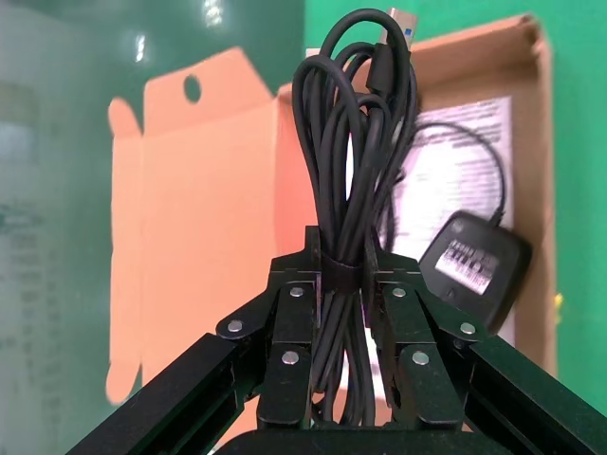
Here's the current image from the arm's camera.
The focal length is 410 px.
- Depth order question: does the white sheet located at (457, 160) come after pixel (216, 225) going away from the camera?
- Nope.
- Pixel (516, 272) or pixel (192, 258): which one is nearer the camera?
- Pixel (516, 272).
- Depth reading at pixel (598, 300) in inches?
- Approx. 8.4 in.
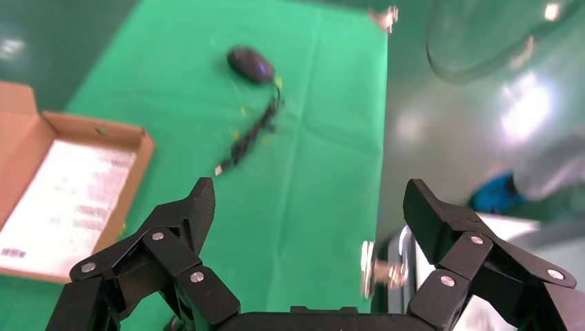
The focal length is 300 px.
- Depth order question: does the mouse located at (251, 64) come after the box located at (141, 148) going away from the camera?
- Yep.
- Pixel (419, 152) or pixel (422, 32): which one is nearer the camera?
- Pixel (419, 152).
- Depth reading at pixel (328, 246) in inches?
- Approx. 18.1 in.
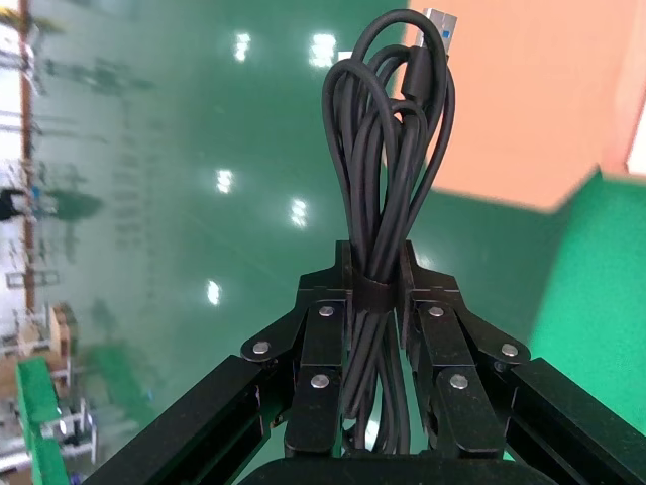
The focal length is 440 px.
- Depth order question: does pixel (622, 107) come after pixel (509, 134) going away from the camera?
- Nope.
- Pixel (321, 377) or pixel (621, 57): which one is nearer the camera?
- Pixel (321, 377).
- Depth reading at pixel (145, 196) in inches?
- Approx. 48.1 in.
